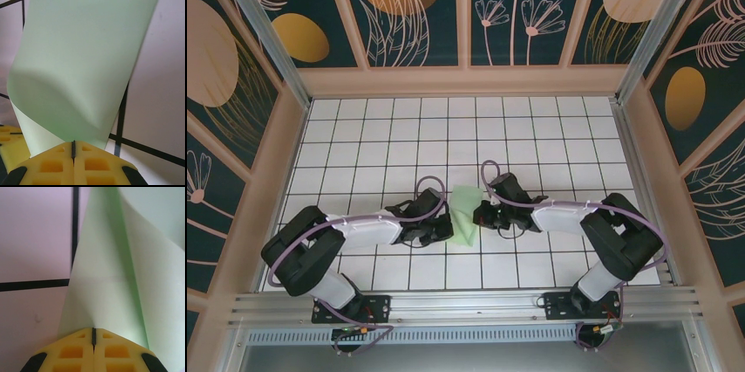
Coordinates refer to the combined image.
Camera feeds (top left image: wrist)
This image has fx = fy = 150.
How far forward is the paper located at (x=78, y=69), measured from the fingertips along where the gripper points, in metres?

0.036m in the pointing direction.

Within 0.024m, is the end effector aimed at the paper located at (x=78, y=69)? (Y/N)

N

